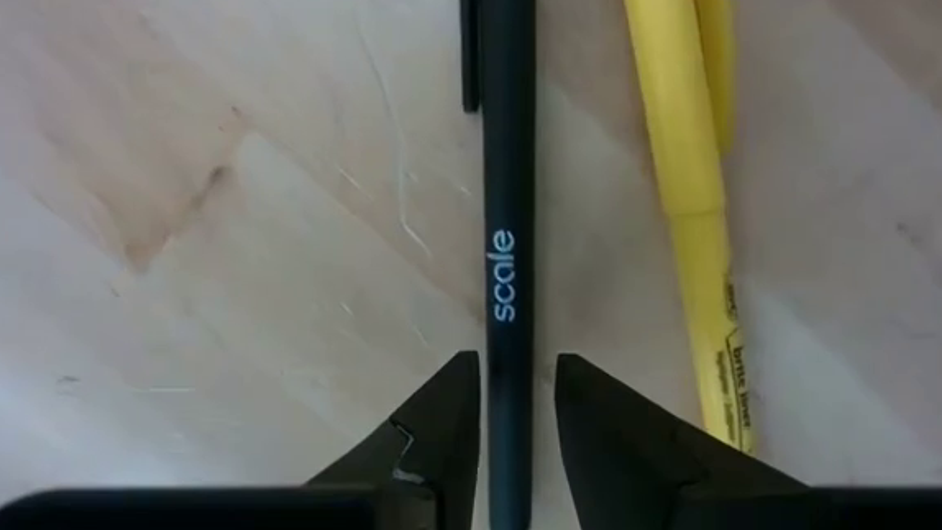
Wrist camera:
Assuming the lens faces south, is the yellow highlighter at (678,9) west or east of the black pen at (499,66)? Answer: West
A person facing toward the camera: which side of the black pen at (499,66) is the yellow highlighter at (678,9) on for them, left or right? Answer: Left
